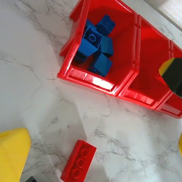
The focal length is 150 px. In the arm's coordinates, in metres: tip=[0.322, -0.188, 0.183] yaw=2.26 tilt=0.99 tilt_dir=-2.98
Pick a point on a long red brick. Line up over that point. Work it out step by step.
Long red brick: at (79, 160)
Where the gripper would land: (37, 134)
Error right in the image: about 0.063 m
Error up in the image: about -0.039 m
Image right, in the arm's axes = (cos(yaw), sin(yaw)) = (cos(2.26), sin(2.26)) = (-0.636, 0.772)
Image up, in the arm's axes = (-sin(yaw), cos(yaw)) = (-0.772, -0.636)
Move = error right * image right + error up * image up = 0.063 * (-0.636, 0.772) + (-0.039) * (-0.772, -0.636) = (-0.010, 0.073) m
Target = tip + move = (0.322, -0.188) + (-0.010, 0.073) = (0.312, -0.115) m
Distance to move = sqrt((-0.010)^2 + 0.073^2) = 0.074 m
Lined up before the move (within 0.02 m)? 0.074 >= 0.02, so no
